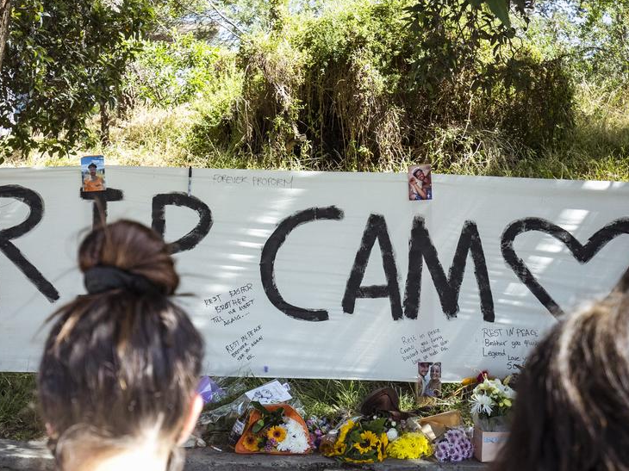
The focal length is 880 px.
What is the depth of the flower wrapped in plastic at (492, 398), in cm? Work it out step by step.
Endpoints: (487, 373), (487, 431)
True size ≈ 30.1 cm
Size in the image = 431 - 373 = 58 px
Depth = focal length · true size / size in the image = 880 · 30.1 / 58 = 456.7 cm
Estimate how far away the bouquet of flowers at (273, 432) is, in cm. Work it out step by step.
Endpoints: (233, 446), (314, 446)
True size ≈ 40.9 cm
Size in the image = 314 - 233 = 81 px
Depth = focal length · true size / size in the image = 880 · 40.9 / 81 = 444.3 cm
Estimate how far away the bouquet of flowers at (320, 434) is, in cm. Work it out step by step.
Endpoints: (319, 416), (319, 450)
True size ≈ 18.0 cm
Size in the image = 450 - 416 = 34 px
Depth = focal length · true size / size in the image = 880 · 18.0 / 34 = 465.9 cm
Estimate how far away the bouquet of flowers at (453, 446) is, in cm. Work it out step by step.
Endpoints: (433, 447), (473, 447)
True size ≈ 20.5 cm
Size in the image = 473 - 433 = 40 px
Depth = focal length · true size / size in the image = 880 · 20.5 / 40 = 451.0 cm
